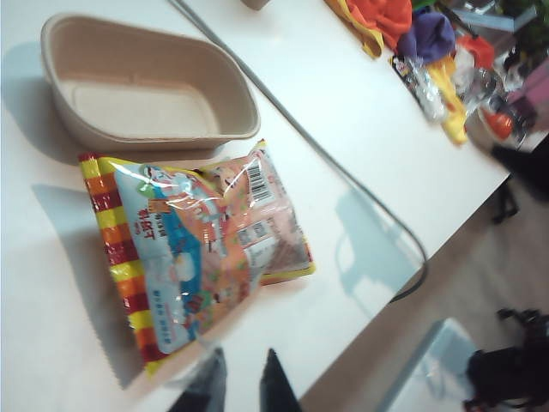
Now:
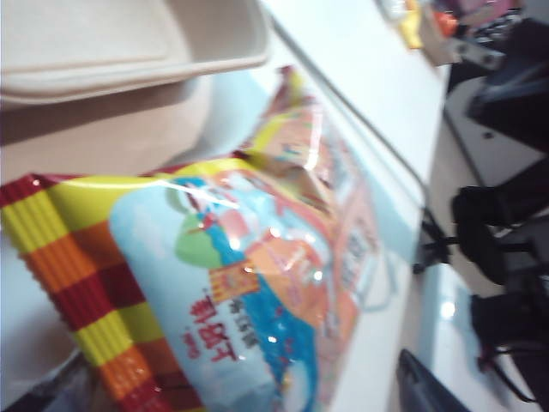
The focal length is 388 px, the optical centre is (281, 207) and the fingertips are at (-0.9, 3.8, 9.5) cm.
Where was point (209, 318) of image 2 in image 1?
[145, 218]
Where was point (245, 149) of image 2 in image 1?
[200, 169]
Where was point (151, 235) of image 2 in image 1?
[128, 181]
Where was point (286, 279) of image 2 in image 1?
[185, 213]
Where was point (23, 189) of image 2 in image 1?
[89, 156]
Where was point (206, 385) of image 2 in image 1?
[140, 247]
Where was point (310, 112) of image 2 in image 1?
[248, 158]
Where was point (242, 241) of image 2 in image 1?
[167, 192]
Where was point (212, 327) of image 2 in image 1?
[146, 222]
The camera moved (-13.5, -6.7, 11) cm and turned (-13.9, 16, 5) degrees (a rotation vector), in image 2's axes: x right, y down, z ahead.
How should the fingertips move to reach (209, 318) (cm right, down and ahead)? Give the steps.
Match in image 1: (145, 218)
Lens distortion: small
With the camera's turn undone = (145, 218) rotated by (13.9, -16, -5) degrees = (-2, 136)
Parallax in x = -2 - 209 = -211 px
Pixels from centre = -2 - 281 = -283 px
Depth = (focal length * move right - pixels from centre * move ahead) / parallax = (388 * (-13.5) - (-283) * 11) / (-211) = (-5238 - (-3113)) / (-211) = -2125 / (-211) = 10.1 cm
Right of the camera = (x - centre x) * depth / focal length = (209 - 281) * 10.1 / 388 = -1.9 cm
Down from the camera = (y - centre y) * depth / focal length = (318 - 207) * 10.1 / 388 = 2.9 cm
Offset = (right, down, depth) - fingertips = (-1.9, 2.9, 10.1) - (-0.9, 3.8, 9.5) = (-1.0, -0.9, 0.6) cm
Between the fingers? maybe
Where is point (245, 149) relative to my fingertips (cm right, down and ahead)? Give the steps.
Match in image 1: (200, 169)
Lens distortion: small
With the camera's turn undone = (200, 169) rotated by (13.9, -16, -5) degrees = (59, 73)
Parallax in x = 59 - 245 = -186 px
Pixels from centre = 59 - 281 = -222 px
Depth = (focal length * move right - pixels from centre * move ahead) / parallax = (388 * (-13.5) - (-222) * 11) / (-186) = (-5238 - (-2442)) / (-186) = -2796 / (-186) = 15.0 cm
Right of the camera = (x - centre x) * depth / focal length = (245 - 281) * 15.0 / 388 = -1.4 cm
Down from the camera = (y - centre y) * depth / focal length = (149 - 207) * 15.0 / 388 = -2.2 cm
Offset = (right, down, depth) - fingertips = (-1.4, -2.2, 15.0) - (-0.9, 3.8, 9.5) = (-0.5, -6.0, 5.5) cm
Between the fingers? no
